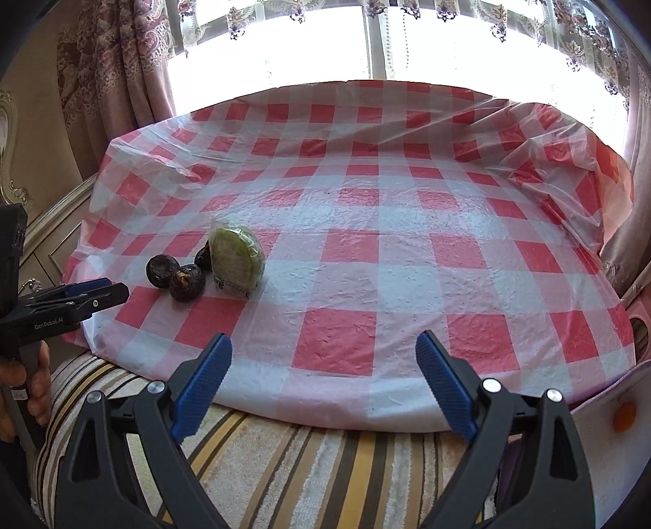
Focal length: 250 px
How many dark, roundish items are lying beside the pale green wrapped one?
There are three dark, roundish items beside it.
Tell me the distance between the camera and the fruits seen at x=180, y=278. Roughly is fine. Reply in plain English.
It's 213mm away.
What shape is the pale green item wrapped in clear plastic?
Roughly oval
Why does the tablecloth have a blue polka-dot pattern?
The tablecloth isn't blue polka-dot; it has a red-and-white checked pattern.
